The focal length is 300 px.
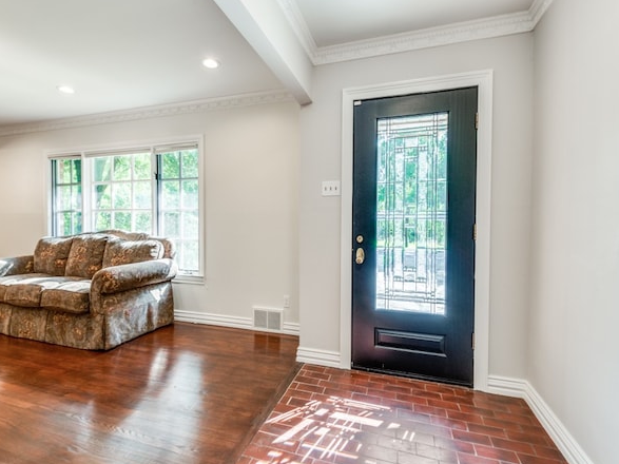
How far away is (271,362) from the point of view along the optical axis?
8.28 feet

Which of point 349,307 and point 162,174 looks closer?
point 349,307

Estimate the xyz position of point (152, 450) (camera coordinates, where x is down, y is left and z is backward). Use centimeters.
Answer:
(112, 80, -150)

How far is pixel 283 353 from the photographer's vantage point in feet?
8.85

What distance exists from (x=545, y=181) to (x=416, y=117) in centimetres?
92

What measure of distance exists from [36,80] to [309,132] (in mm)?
2810

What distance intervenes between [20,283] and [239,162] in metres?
2.49

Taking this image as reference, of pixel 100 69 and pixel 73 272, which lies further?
pixel 73 272

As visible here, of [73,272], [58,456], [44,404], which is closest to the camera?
[58,456]

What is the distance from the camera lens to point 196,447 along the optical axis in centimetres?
153

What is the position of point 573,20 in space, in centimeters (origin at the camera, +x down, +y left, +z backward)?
(-110, -137, -160)

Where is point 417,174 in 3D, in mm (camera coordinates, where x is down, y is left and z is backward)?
(-424, -788, -2229)

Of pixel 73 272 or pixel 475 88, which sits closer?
pixel 475 88

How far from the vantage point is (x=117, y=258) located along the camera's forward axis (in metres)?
3.20

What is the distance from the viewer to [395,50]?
2.26 meters

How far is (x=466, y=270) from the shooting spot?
2153mm

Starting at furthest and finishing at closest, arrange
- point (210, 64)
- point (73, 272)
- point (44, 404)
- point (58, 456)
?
point (73, 272), point (210, 64), point (44, 404), point (58, 456)

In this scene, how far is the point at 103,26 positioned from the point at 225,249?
7.13 ft

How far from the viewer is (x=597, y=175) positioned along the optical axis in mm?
1399

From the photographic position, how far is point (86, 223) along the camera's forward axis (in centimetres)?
400

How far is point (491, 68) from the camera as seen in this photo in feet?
6.89

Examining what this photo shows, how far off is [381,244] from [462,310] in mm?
729

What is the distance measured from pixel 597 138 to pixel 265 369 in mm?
2469
